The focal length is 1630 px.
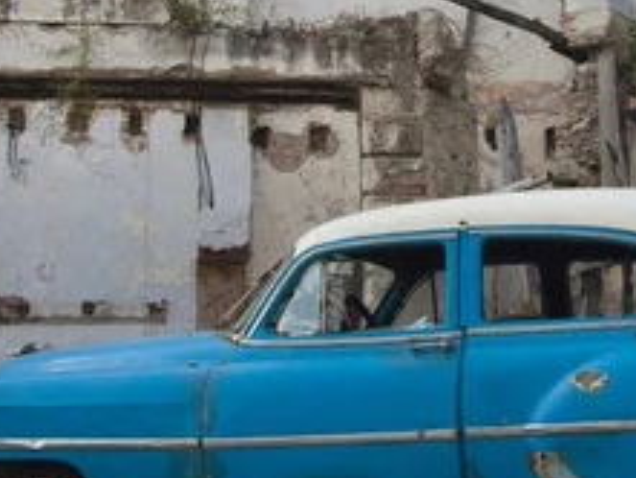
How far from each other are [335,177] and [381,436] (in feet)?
26.9

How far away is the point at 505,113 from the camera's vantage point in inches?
605

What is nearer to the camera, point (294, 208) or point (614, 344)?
point (614, 344)

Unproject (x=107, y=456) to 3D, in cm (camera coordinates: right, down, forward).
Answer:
(-84, 88, 674)

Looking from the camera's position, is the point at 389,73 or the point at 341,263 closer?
the point at 341,263

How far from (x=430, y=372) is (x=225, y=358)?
884mm

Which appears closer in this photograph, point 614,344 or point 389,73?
point 614,344

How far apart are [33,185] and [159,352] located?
7.24 m

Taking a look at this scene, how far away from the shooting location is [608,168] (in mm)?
11934

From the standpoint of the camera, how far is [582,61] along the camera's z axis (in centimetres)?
1245

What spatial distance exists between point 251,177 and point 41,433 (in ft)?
25.1

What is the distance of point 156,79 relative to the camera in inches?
549

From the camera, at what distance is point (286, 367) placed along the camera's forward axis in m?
6.58

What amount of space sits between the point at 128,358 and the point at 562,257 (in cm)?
186

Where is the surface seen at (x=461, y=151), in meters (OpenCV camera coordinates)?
(1.25, -0.76, 14.12)

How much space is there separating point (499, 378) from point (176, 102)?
27.5 ft

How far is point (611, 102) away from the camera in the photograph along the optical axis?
477 inches

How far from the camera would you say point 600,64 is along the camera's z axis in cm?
1225

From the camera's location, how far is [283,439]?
6474mm

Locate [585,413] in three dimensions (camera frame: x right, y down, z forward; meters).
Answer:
(1.01, 0.65, 6.11)

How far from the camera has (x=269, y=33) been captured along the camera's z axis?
14.0m
